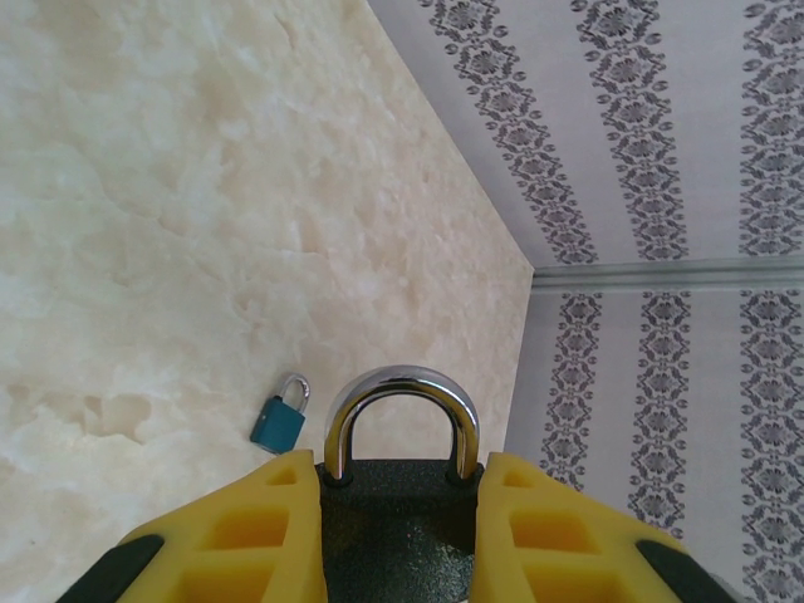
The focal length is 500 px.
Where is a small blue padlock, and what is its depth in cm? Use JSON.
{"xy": [278, 427], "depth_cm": 36.6}
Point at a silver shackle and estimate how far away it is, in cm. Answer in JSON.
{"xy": [386, 382], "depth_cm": 8.1}
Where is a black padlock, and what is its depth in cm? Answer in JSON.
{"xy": [397, 518], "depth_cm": 8.7}
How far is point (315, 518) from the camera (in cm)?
6.9
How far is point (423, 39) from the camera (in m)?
0.523
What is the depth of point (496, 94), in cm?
57.3
